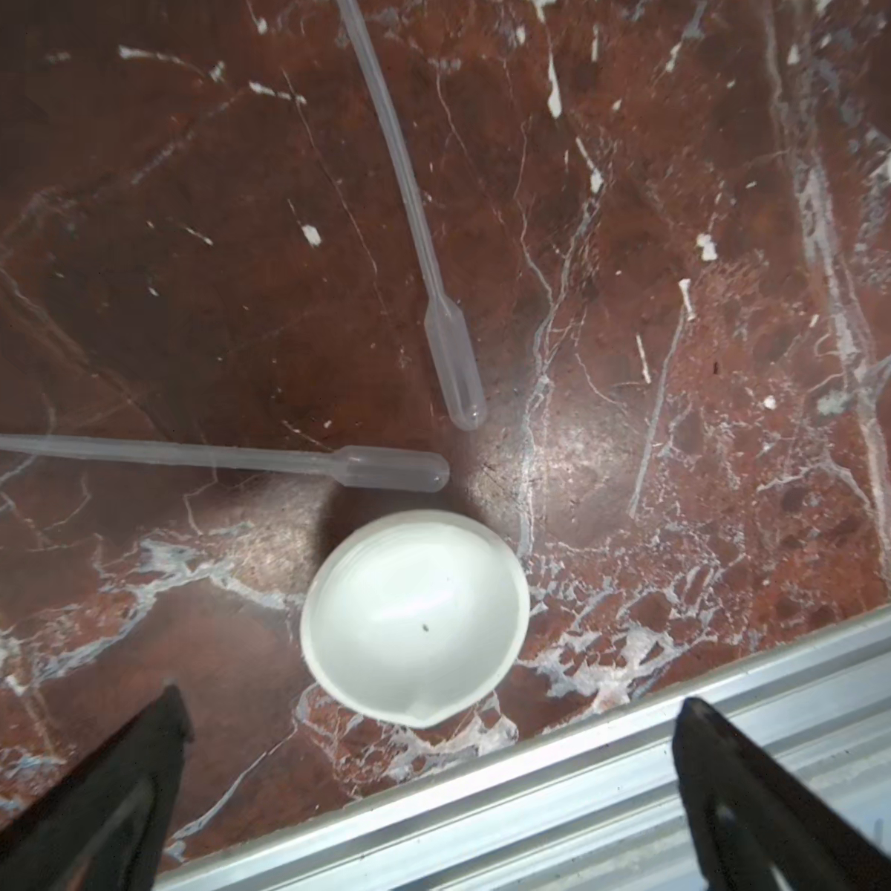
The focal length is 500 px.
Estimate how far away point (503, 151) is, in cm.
13.7
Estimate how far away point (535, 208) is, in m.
0.142
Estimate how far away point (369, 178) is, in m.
0.133
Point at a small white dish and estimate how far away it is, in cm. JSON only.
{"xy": [414, 616], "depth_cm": 16.4}
